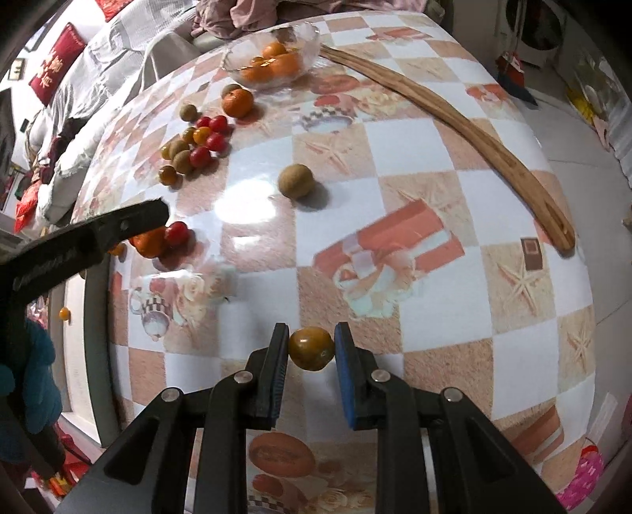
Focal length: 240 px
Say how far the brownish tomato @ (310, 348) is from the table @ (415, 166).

Around 6.0 in.

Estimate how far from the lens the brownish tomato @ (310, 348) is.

Around 4.5 in.

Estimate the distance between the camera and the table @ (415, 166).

Around 6.4 in.

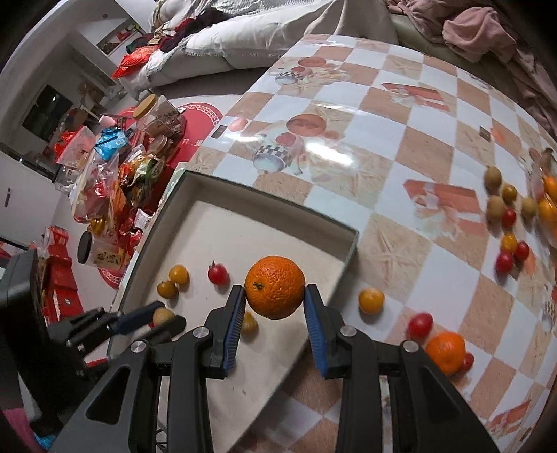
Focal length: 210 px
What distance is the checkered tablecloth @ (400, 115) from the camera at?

Around 7.8 in.

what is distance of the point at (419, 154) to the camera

Around 7.0 in.

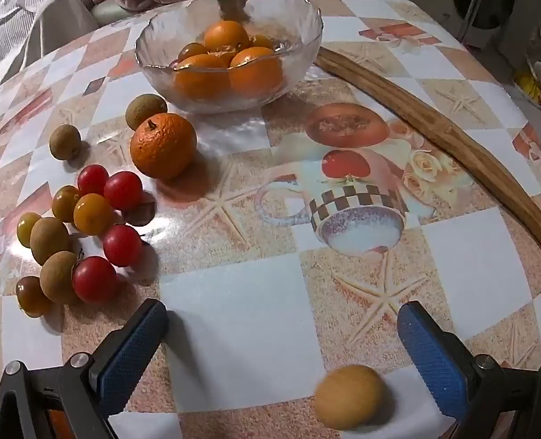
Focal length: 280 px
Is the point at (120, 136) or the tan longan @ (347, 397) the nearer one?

The tan longan @ (347, 397).

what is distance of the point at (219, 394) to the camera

Around 3.8 in.

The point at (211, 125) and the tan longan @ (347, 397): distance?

Around 6.2 in.

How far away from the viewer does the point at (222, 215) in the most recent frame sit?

Around 5.2 in.

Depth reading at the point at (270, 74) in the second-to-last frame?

Around 11.7 in.

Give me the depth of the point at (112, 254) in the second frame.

Around 19.7 in.

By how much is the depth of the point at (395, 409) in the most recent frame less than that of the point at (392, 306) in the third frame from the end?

2.3 in.

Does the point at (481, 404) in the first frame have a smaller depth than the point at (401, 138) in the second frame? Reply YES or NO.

YES.

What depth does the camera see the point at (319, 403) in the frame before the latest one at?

Around 5.8 in.

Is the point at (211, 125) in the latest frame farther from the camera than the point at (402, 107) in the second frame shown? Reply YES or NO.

NO.

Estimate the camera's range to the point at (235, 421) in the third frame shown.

Around 3.5 in.

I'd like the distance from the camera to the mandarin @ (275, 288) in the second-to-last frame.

Around 4.1 in.

